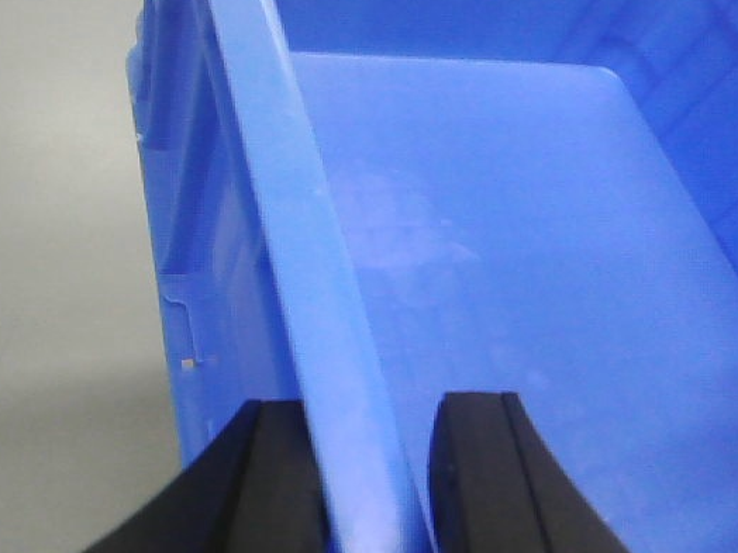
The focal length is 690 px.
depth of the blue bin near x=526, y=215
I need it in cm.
37.6 cm

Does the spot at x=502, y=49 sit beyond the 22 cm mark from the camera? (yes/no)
yes

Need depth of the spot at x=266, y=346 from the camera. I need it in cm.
13.6 cm

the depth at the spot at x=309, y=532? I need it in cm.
8.6 cm

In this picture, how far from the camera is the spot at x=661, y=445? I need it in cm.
33.0 cm

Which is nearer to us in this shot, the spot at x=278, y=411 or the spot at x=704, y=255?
the spot at x=278, y=411

